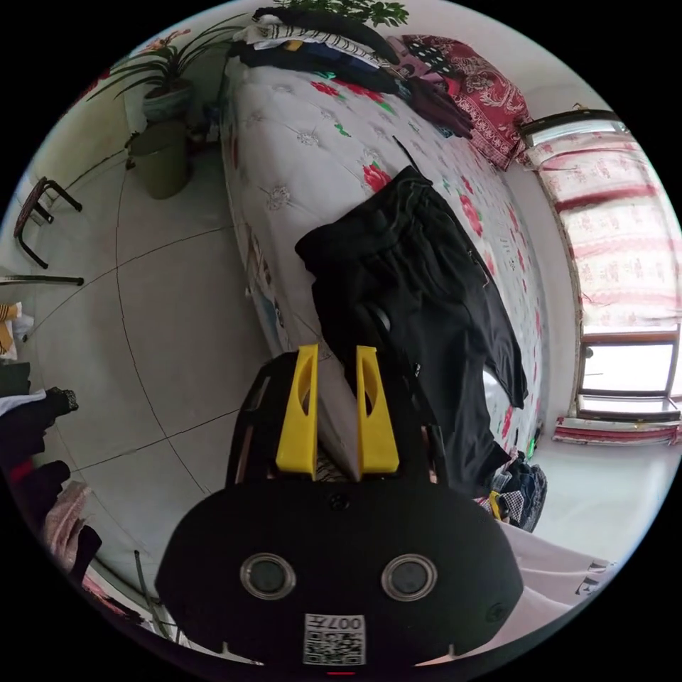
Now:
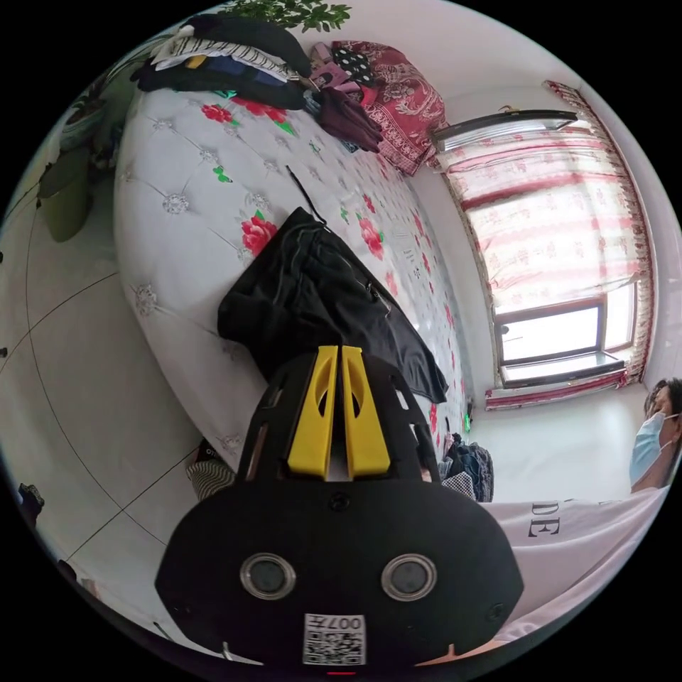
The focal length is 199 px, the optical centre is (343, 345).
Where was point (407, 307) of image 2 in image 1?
[502, 292]
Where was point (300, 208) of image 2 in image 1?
[410, 166]
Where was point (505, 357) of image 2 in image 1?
[584, 385]
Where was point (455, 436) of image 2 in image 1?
[520, 453]
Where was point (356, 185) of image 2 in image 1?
[455, 165]
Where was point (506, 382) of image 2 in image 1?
[581, 411]
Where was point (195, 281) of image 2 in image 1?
[325, 193]
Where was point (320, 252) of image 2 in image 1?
[428, 205]
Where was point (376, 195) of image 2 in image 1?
[473, 180]
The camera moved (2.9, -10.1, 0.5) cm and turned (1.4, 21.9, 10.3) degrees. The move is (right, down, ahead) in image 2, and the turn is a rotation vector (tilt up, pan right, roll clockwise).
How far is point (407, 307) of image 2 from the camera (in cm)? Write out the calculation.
Match in image 1: (502, 292)
Lens distortion: too large to triangulate
Estimated depth: about 68.3 cm
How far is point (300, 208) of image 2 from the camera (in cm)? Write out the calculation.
Match in image 1: (410, 166)
Lens distortion: too large to triangulate
Estimated depth: about 29.0 cm
